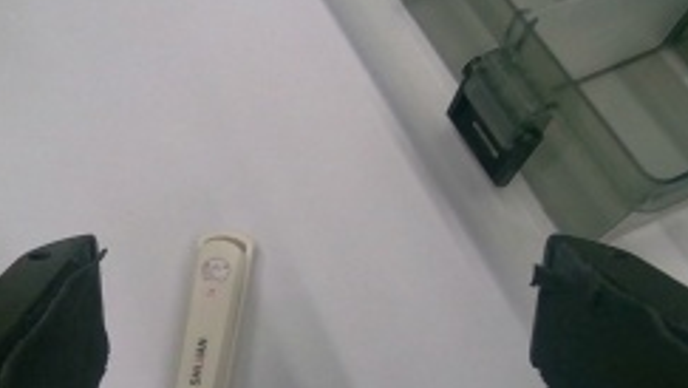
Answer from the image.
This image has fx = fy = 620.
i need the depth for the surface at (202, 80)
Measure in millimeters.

I'd say 189 millimeters.

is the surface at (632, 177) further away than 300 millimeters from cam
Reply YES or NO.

NO.

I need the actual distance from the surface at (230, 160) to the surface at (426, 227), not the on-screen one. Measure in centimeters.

approx 5.8 centimeters

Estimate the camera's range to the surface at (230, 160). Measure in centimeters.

The depth is 17.7 centimeters.

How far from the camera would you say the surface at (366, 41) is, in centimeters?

I'd say 19.8 centimeters.

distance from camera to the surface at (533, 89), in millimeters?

I'd say 150 millimeters.

